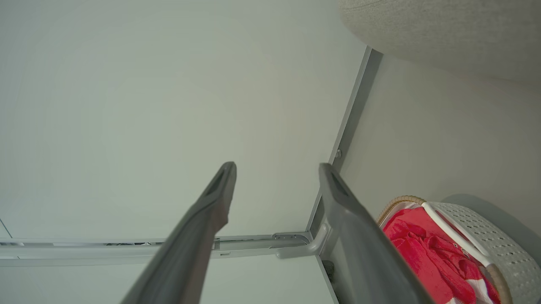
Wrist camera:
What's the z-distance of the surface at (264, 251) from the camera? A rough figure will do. 83 cm.
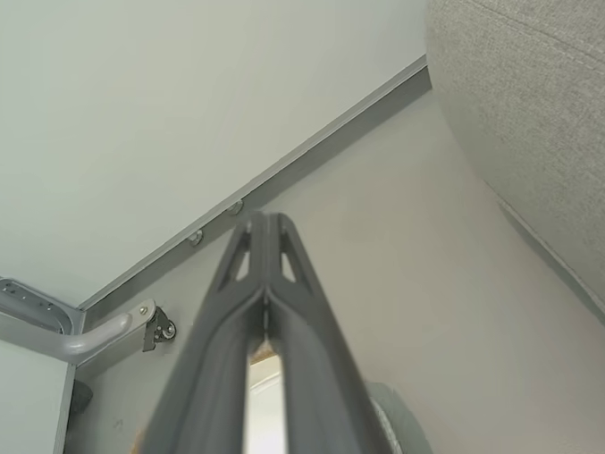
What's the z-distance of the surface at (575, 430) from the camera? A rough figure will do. 43 cm.
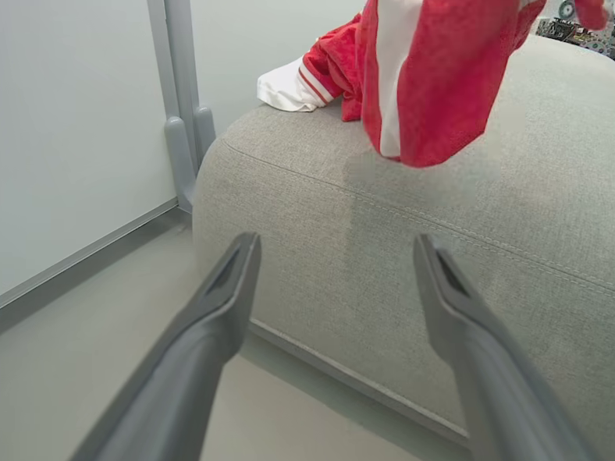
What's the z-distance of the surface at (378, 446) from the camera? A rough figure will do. 49 cm.
